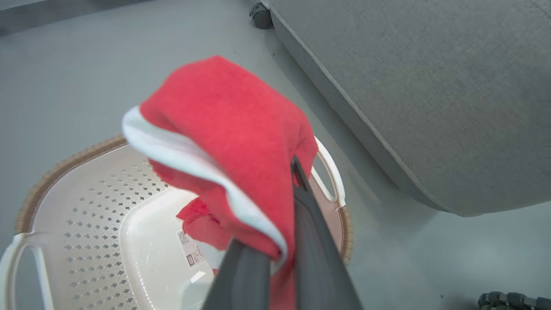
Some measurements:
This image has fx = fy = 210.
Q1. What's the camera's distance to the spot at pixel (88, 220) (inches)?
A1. Around 9.4 inches.

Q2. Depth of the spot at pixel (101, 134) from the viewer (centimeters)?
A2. I'd estimate 37.0 centimeters.

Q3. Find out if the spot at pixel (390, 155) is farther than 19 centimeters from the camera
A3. yep

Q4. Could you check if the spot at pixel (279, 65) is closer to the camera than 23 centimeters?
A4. nope

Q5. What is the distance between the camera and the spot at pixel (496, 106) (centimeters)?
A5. I'd say 20.0 centimeters.

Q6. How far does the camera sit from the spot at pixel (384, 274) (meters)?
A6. The depth is 0.360 meters.

